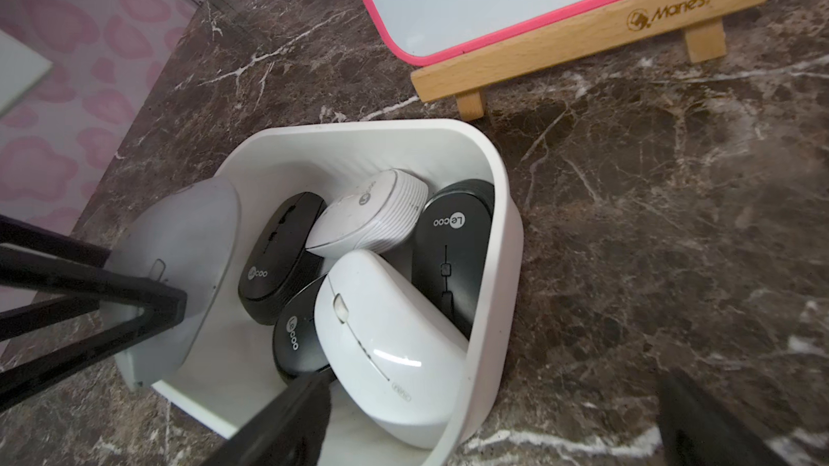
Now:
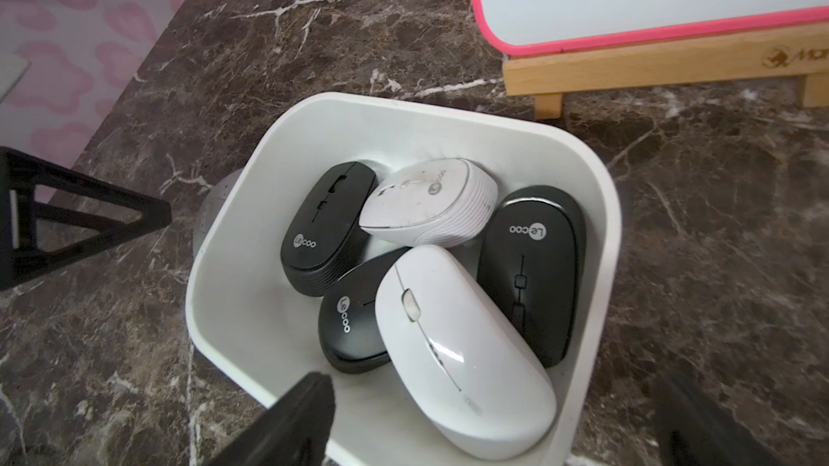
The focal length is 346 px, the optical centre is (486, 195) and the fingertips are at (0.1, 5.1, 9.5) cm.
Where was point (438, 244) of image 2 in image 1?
[367, 248]
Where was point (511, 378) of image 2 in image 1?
[432, 358]
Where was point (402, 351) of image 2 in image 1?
[338, 354]
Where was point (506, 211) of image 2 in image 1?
[430, 208]
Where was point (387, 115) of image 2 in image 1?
[319, 141]
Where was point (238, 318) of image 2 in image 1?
[204, 360]
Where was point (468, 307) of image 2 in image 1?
[390, 299]
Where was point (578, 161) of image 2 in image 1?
[474, 145]
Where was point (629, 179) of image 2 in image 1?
[548, 160]
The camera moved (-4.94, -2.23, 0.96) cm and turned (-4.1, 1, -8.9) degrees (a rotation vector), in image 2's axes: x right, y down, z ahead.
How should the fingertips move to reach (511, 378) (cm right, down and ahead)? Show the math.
Same point in image 1: (432, 358)
Lens distortion: small
Corrected for the turn = (432, 358) rotated by (4.1, -1, 8.9) degrees = (405, 319)
Disparity in x = 405 - 511 = -106 px
Pixels from centre = 405 - 486 = -81 px
Depth = (focal length * move right - pixels from centre * move ahead) / disparity = (346 * (-4.94) - (-81) * 0.96) / (-106) = (-1709.24 - (-77.76)) / (-106) = -1631.48 / (-106) = 15.4 cm
Right of the camera ~ 1.1 cm
Down from the camera ~ 7.6 cm
From the fingertips = (right, down, depth) - fingertips = (1.1, 7.6, 15.4) - (0.1, 5.1, 9.5) = (1.0, 2.5, 5.9) cm
If I closed now, would that point be between the fingertips? no
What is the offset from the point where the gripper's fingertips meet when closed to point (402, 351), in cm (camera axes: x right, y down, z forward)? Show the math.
Same point in image 1: (338, 354)
Lens distortion: small
Corrected for the turn = (338, 354) rotated by (4.1, -1, 8.9) degrees = (314, 302)
Disparity in x = 314 - 402 = -88 px
Pixels from centre = 314 - 486 = -172 px
Depth = (focal length * move right - pixels from centre * move ahead) / disparity = (346 * (-4.94) - (-172) * 0.96) / (-88) = (-1709.24 - (-165.12)) / (-88) = -1544.12 / (-88) = 17.5 cm
Right of the camera ~ -4.3 cm
Down from the camera ~ 7.4 cm
From the fingertips = (right, down, depth) - fingertips = (-4.3, 7.4, 17.5) - (0.1, 5.1, 9.5) = (-4.4, 2.3, 8.0) cm
If I closed now, would that point be between the fingertips? no
